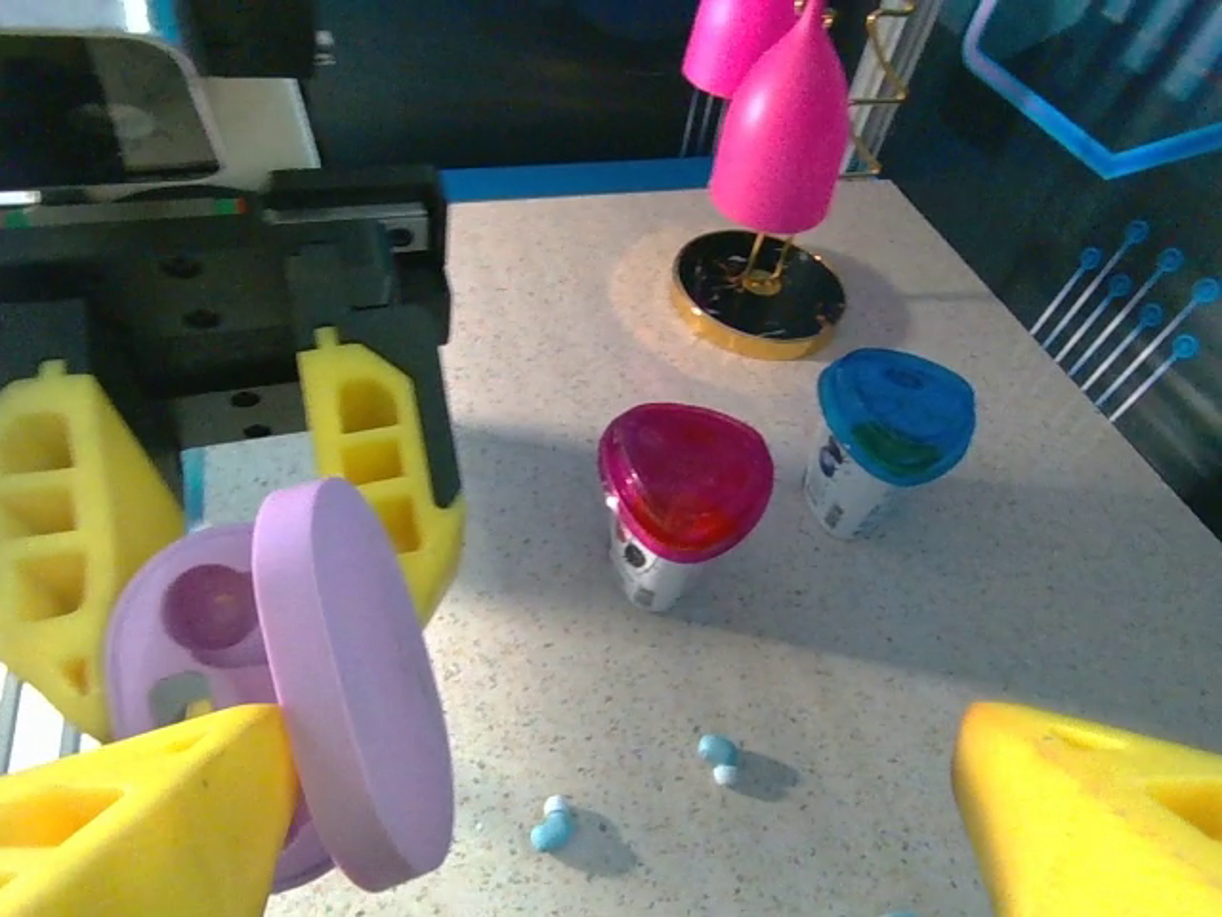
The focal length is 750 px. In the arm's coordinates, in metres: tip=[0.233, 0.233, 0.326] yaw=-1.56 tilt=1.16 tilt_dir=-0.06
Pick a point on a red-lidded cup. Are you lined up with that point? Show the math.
Red-lidded cup: pixel (686, 488)
Spot straight below the gripper: below the image
Error right in the image ~ 0.068 m
Error up in the image ~ 0.210 m
Image right, in the arm's axes = (cos(yaw), sin(yaw)) = (cos(-1.56), sin(-1.56)) = (0.011, -1.000)
Image up, in the arm's axes = (-sin(yaw), cos(yaw)) = (1.000, 0.011)
Move = error right * image right + error up * image up = 0.068 * (0.011, -1.000) + 0.210 * (1.000, 0.011) = (0.211, -0.066) m
New position = tip + move = (0.233, 0.233) + (0.211, -0.066) = (0.444, 0.167) m
Length of the move = sqrt(0.211**2 + (-0.066)**2) = 0.221 m
Lined up (within 0.02 m)? 0.221 >= 0.02, so no
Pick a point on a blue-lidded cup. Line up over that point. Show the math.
Blue-lidded cup: pixel (888, 430)
Spot straight below the gripper: below the image
Error right in the image ~ 0.194 m
Error up in the image ~ 0.266 m
Image right, in the arm's axes = (cos(yaw), sin(yaw)) = (cos(-1.56), sin(-1.56)) = (0.011, -1.000)
Image up, in the arm's axes = (-sin(yaw), cos(yaw)) = (1.000, 0.011)
Move = error right * image right + error up * image up = 0.194 * (0.011, -1.000) + 0.266 * (1.000, 0.011) = (0.268, -0.191) m
New position = tip + move = (0.233, 0.233) + (0.268, -0.191) = (0.501, 0.042) m
Length of the move = sqrt(0.268**2 + (-0.191)**2) = 0.329 m
Lined up to begin with (within 0.02 m)? 0.329 >= 0.02, so no
